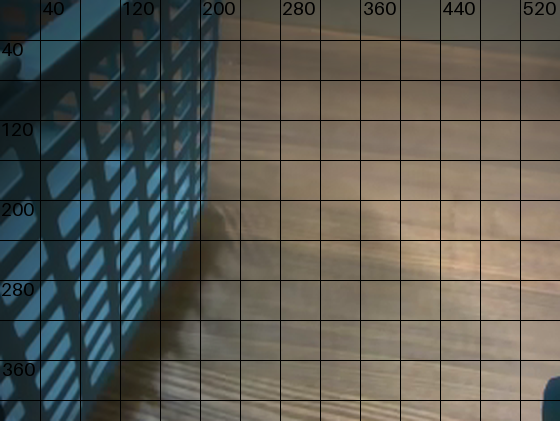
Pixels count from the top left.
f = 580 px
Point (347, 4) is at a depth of 72.6 cm.
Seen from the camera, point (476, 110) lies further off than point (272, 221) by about 12.6 cm.
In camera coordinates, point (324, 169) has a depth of 55.7 cm.
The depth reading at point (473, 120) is 61.9 cm.
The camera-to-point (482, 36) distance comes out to 71.9 cm.
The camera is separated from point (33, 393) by 26.3 cm.
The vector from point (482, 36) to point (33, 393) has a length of 65.7 cm.
